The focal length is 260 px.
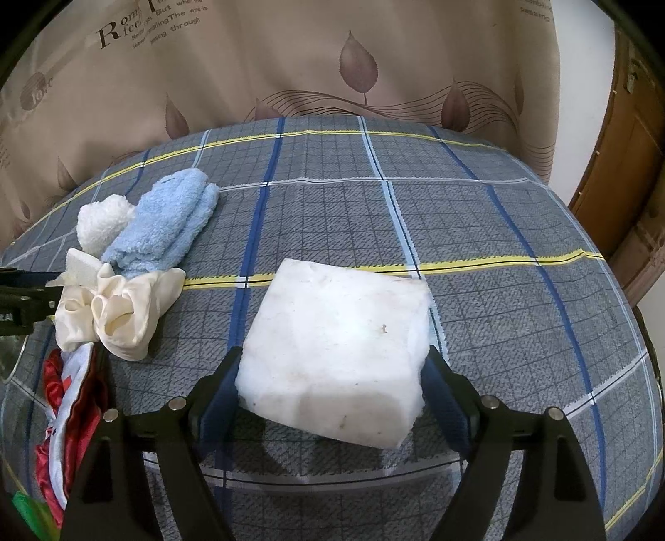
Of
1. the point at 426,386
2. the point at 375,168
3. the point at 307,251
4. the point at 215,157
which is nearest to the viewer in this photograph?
the point at 426,386

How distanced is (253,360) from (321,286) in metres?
0.042

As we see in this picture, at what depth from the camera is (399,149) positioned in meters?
0.254

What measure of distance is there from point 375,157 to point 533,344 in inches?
8.74

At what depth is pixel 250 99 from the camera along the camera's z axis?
0.881ft

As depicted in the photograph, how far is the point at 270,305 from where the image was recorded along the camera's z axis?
105 mm

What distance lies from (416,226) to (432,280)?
4.9 centimetres

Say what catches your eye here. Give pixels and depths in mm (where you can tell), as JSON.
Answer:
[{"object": "wooden door", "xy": [632, 167]}, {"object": "beige leaf-print curtain", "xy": [333, 63], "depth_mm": 242}, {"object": "white foam block", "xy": [341, 325], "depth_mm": 98}]

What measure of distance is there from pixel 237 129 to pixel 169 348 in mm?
287

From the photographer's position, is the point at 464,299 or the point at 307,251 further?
the point at 307,251

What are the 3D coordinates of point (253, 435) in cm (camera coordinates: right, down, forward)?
(-3.4, 6.7, 9.4)

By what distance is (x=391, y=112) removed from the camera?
0.303 metres

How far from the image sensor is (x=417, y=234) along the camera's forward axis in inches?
6.63

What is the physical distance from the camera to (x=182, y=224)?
0.157 meters

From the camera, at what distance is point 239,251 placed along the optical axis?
0.535ft

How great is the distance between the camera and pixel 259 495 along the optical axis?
0.251ft

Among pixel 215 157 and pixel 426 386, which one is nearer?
pixel 426 386

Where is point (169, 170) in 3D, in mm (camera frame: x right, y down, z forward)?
(-205, -140, 253)
